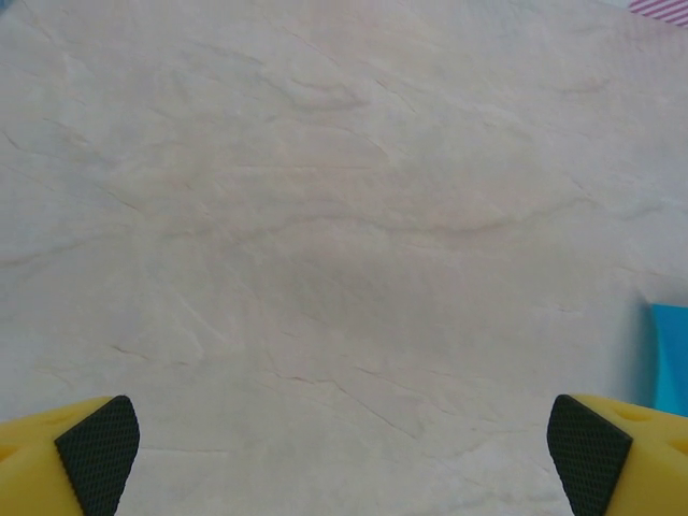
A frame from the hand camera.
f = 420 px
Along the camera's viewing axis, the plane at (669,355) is 28.1 cm out.
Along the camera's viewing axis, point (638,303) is 30.7 cm out.
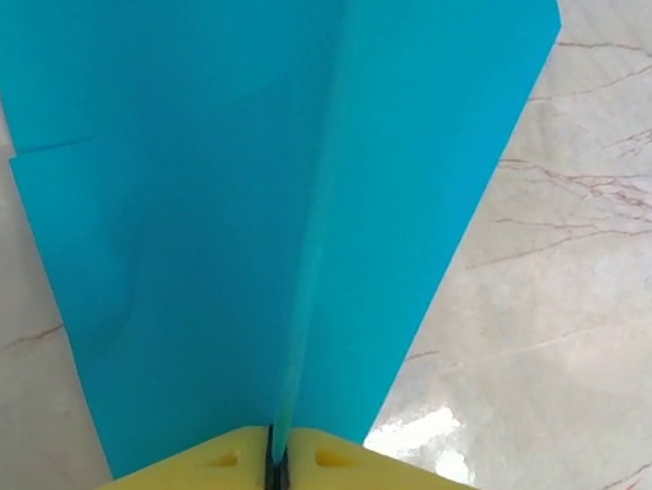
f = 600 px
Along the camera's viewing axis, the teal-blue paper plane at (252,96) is 9.5 cm out.
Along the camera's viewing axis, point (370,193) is 10.3 cm out.
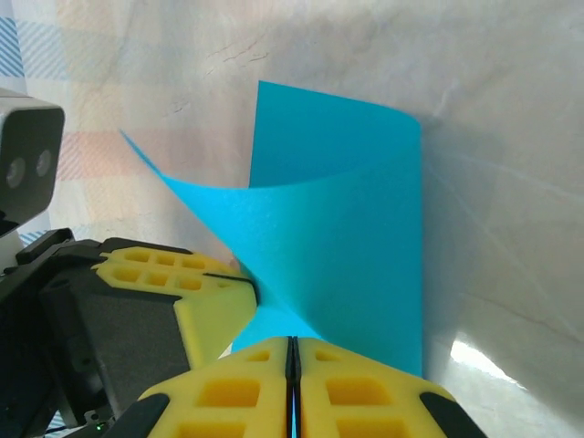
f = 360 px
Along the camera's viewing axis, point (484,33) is 7.7 cm out.
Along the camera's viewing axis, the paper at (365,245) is 7.9 cm out.
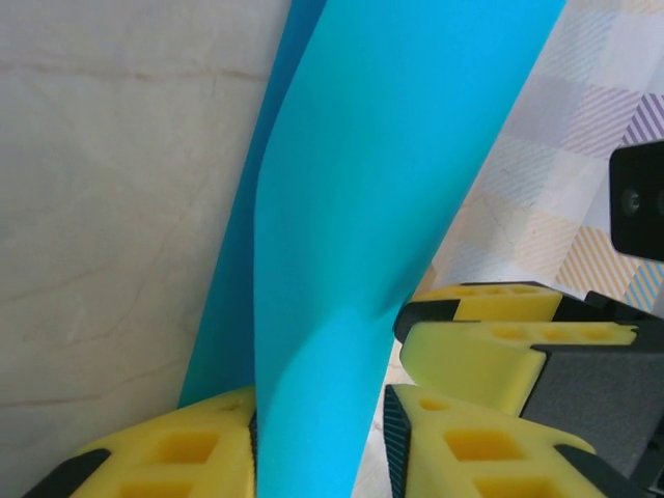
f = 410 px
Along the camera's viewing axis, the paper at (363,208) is 10.0 cm out.
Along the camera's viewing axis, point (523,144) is 18.8 cm out.
